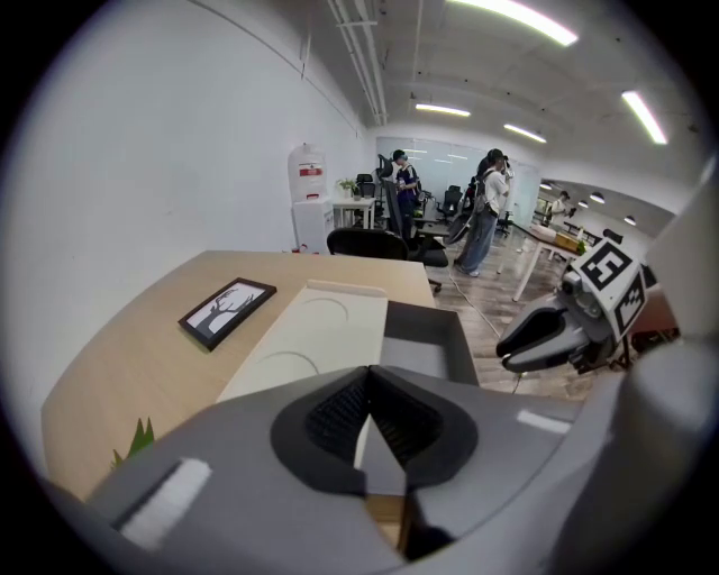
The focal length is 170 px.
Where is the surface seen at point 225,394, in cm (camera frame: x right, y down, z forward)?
(-13.0, 10.4, 12.1)

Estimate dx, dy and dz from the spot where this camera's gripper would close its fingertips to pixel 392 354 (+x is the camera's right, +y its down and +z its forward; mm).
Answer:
(44, 54, 148)

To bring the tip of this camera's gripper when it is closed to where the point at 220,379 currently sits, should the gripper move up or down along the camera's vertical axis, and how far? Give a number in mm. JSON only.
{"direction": "down", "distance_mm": 89}

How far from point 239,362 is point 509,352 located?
1.298 feet

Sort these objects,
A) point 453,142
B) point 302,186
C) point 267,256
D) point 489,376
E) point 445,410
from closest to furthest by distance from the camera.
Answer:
point 445,410
point 267,256
point 489,376
point 302,186
point 453,142

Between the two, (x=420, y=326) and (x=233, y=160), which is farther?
(x=233, y=160)

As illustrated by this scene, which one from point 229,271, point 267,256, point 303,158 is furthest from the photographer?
point 303,158

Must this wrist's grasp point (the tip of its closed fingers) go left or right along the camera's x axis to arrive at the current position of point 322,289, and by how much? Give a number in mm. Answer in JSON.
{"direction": "left", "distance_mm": 69}

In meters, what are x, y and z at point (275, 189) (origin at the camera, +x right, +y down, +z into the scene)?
(-0.643, -0.747, 1.107)

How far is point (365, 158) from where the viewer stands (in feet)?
12.598

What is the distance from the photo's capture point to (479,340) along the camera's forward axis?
113.8cm

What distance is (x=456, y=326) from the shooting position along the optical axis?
0.250 m

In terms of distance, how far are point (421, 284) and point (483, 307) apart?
4.924 feet

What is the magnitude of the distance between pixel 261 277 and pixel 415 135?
16.977 ft

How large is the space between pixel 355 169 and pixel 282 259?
139.15 inches

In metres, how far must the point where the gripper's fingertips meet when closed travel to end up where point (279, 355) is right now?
0.116

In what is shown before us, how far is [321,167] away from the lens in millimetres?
1240

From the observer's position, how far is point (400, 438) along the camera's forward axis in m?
0.073

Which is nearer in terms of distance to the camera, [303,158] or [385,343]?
[385,343]

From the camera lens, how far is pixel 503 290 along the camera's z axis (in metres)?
1.708

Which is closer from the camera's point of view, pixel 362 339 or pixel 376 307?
pixel 362 339

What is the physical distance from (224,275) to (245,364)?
17.43 inches

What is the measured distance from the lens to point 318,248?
1.531 metres

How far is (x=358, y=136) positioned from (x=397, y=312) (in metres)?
4.356

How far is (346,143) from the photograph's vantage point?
238.3 cm

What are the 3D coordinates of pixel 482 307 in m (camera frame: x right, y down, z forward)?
(1.214, 0.200, 1.465)

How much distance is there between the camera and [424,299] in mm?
380
